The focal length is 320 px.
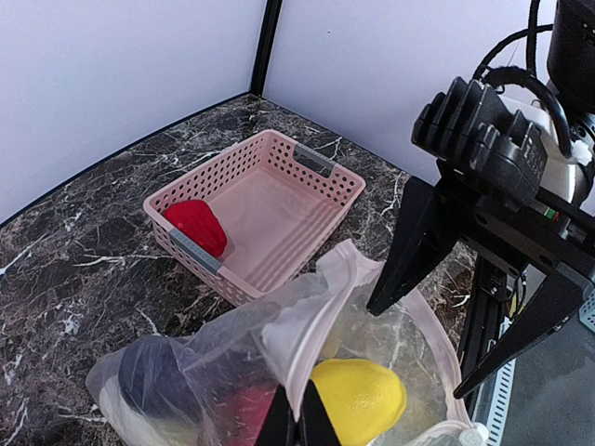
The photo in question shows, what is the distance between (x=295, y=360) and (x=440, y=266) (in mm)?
537

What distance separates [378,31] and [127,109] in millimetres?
588

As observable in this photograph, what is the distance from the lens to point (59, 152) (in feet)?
1.508

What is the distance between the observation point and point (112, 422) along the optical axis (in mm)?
260

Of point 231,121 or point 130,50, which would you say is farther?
point 231,121

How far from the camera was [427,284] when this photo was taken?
0.503m

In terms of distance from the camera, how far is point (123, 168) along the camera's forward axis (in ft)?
1.757

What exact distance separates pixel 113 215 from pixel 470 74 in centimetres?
76.6

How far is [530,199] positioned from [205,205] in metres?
0.400

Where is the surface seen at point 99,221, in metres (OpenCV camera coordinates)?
(-0.302, -0.004, 0.445)

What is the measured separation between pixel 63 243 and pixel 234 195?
0.980ft

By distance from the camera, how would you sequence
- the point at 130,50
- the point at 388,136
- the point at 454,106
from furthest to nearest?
1. the point at 388,136
2. the point at 130,50
3. the point at 454,106

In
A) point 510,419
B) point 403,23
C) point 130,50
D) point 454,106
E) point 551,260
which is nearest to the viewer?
point 454,106

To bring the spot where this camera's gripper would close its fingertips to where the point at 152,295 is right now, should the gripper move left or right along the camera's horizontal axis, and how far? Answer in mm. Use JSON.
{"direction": "left", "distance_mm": 184}

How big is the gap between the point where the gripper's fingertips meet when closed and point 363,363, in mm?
122

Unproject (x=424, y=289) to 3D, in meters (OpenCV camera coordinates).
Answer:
(0.227, 0.109, 0.497)

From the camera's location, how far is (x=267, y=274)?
17.76 inches

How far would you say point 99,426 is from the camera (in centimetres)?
25.8

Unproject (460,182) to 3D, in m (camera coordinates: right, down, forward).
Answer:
(0.095, -0.023, 0.158)

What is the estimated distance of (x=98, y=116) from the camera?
49.9 cm

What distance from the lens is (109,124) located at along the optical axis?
20.92 inches

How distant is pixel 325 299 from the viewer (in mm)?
102

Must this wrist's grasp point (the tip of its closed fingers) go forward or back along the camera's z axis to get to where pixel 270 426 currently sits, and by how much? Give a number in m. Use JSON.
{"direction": "back", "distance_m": 0.026}

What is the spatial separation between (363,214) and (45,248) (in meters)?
0.554

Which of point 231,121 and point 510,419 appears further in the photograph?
point 231,121

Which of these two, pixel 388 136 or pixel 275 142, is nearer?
pixel 275 142

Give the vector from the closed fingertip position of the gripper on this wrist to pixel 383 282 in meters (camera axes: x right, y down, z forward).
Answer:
(0.048, -0.022, 0.072)
